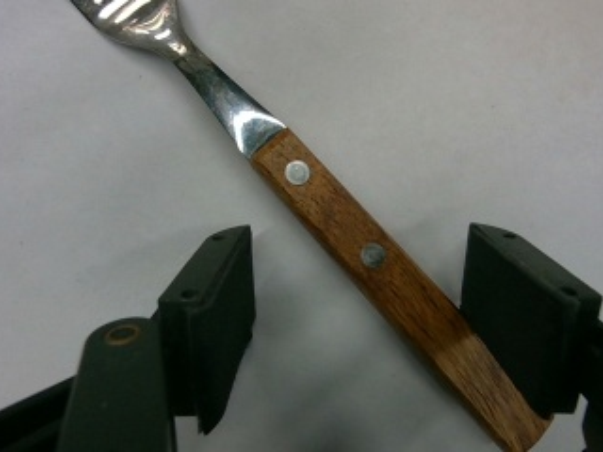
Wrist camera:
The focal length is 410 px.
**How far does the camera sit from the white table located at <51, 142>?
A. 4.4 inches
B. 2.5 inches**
A

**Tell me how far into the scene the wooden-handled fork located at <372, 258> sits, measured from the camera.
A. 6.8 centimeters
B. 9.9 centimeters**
B

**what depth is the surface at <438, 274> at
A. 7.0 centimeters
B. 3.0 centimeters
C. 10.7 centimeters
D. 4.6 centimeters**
C

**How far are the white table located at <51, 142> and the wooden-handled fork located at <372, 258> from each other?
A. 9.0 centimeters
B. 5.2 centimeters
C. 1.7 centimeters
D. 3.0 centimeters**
A

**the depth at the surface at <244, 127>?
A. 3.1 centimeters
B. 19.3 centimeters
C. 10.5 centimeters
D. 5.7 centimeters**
C

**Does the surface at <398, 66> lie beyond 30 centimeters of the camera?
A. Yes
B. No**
B

